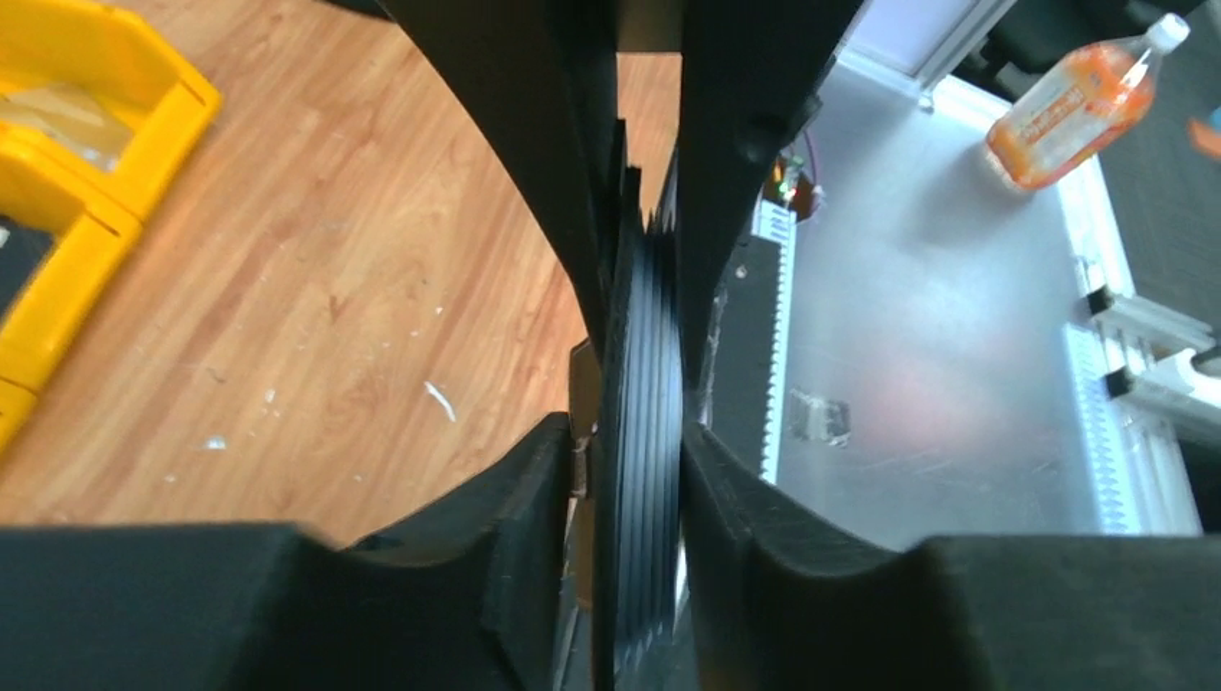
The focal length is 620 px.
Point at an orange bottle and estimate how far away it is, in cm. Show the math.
Location: (1087, 101)
Endpoints: (1063, 59), (1119, 134)
Apparent size = √((1119 − 1063)² + (134 − 59)²) = 94 px
Physical size ≈ 10.3 cm
Depth = focal length × physical size / apparent size = 620 × 10.3 / 94 = 67.9 cm
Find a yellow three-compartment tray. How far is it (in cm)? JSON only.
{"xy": [82, 43], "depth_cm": 41.2}
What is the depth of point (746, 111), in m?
0.09
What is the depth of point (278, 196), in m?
0.46
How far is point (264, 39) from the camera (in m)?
0.52
